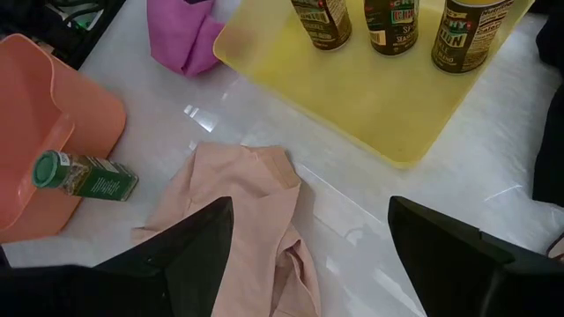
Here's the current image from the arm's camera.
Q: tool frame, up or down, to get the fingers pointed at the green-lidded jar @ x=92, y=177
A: Down
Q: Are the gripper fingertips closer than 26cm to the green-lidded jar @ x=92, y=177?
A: No
